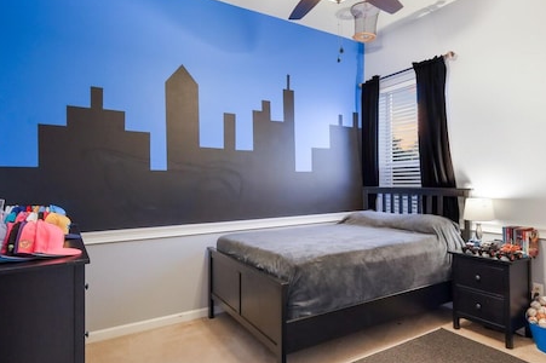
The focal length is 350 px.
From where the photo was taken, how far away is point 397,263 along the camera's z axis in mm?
2576

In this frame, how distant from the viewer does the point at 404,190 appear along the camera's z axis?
378 cm

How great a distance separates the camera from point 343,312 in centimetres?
230

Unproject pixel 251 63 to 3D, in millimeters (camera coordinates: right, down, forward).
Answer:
(-197, -1188, 3643)

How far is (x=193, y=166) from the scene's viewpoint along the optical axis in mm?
3378

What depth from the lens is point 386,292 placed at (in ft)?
8.23

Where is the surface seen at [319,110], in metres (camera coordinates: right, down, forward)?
(0.55, -0.81, 4.05)

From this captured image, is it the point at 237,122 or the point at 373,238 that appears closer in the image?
the point at 373,238

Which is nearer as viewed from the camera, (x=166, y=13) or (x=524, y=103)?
(x=524, y=103)

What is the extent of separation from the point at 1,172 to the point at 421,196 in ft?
11.8

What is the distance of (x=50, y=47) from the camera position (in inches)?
115

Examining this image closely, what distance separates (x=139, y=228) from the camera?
317cm

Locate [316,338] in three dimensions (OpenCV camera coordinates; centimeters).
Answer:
(29, 100, 221)

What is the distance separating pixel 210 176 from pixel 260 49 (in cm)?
141

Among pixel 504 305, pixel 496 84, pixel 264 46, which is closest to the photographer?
pixel 504 305

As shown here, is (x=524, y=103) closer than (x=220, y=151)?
Yes

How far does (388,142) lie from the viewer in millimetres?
4149

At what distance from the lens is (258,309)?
2.40 metres

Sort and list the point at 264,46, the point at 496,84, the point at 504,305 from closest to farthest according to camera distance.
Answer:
the point at 504,305 → the point at 496,84 → the point at 264,46

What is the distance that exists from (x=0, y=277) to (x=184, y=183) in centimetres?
207

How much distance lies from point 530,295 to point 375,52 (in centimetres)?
309

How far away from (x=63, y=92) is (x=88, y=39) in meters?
0.48

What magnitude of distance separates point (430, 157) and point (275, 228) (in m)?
1.77
